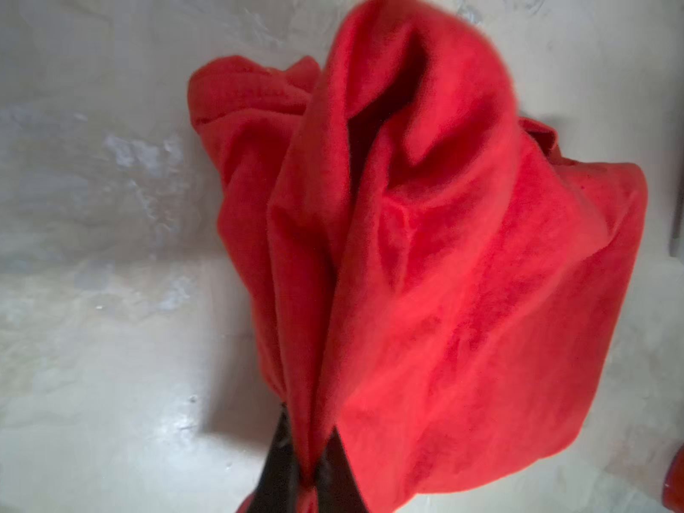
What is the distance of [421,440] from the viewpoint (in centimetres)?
17.7

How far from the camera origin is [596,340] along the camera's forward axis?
0.232m

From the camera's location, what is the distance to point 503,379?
0.641 ft

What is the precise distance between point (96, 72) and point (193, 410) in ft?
0.499

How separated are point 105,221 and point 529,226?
0.199 meters

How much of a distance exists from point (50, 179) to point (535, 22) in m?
0.310

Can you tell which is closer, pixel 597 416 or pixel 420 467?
pixel 420 467

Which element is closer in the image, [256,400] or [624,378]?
[256,400]

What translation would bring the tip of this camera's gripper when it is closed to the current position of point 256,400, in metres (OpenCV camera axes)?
(-0.035, 0.027, 0.063)

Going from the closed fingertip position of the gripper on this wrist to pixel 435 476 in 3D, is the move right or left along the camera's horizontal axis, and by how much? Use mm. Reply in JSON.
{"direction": "right", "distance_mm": 68}

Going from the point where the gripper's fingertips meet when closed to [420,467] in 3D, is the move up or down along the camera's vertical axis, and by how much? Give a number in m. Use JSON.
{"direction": "down", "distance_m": 0.068}

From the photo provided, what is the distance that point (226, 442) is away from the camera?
152 mm

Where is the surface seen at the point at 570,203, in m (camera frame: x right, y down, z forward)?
(0.114, -0.026, 0.161)

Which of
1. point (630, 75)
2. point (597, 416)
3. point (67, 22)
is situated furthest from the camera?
point (597, 416)

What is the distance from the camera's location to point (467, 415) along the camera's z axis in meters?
0.188

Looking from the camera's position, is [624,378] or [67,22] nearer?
[67,22]

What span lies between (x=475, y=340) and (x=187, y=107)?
18.4 cm

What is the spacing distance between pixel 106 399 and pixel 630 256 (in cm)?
33.0

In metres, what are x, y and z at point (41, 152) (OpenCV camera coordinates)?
(-0.120, -0.039, 0.098)

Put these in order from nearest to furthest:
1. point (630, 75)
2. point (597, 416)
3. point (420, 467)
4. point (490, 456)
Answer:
point (420, 467), point (490, 456), point (630, 75), point (597, 416)

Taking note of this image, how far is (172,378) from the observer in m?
0.134

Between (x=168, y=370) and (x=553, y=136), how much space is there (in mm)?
283

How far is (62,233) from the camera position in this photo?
0.105m

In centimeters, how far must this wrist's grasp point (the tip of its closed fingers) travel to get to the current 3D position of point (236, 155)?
9.1

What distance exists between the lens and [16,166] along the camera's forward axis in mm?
95

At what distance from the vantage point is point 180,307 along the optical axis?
0.131 meters

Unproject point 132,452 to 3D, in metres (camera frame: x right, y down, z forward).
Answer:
(-0.103, 0.090, 0.130)
